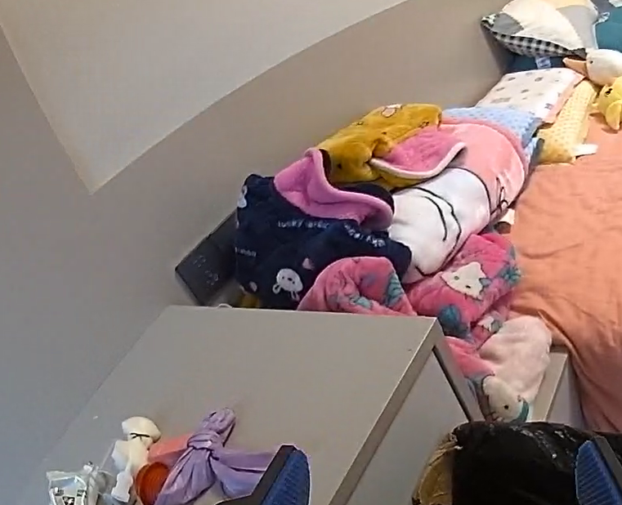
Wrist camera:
Point 328,380 appears at a camera distance of 0.44 m.
Comparing the knotted purple bag near 212,461 and point 521,149, the more distant object is point 521,149.
The camera is separated from the grey cabinet near 280,373 by 0.49 m.
